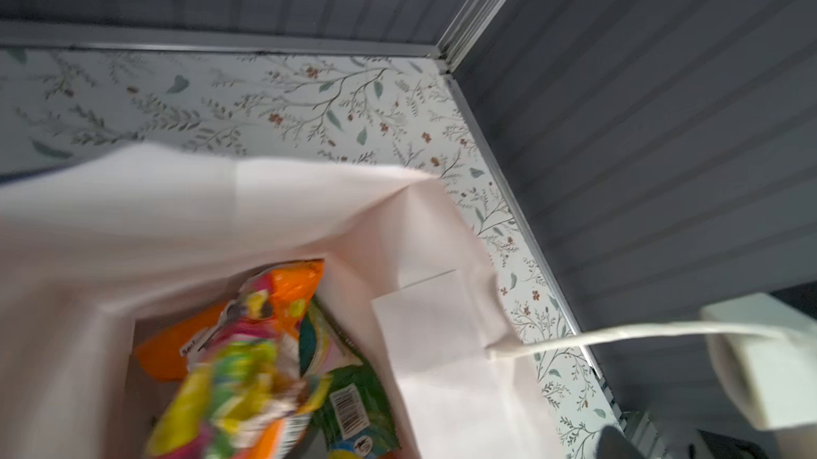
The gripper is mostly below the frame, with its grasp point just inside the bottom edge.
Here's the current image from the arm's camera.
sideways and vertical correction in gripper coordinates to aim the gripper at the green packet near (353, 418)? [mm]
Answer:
left by 72 / down by 117
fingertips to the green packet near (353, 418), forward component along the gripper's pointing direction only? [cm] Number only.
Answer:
10.2
